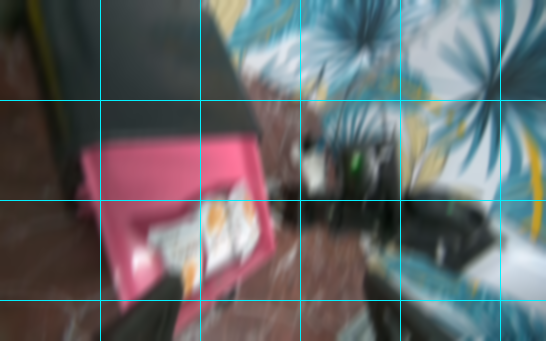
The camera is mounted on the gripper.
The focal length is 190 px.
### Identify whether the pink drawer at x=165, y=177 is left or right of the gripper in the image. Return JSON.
{"result": "left"}

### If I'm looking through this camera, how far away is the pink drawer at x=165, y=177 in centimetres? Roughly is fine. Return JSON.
{"result_cm": 20}

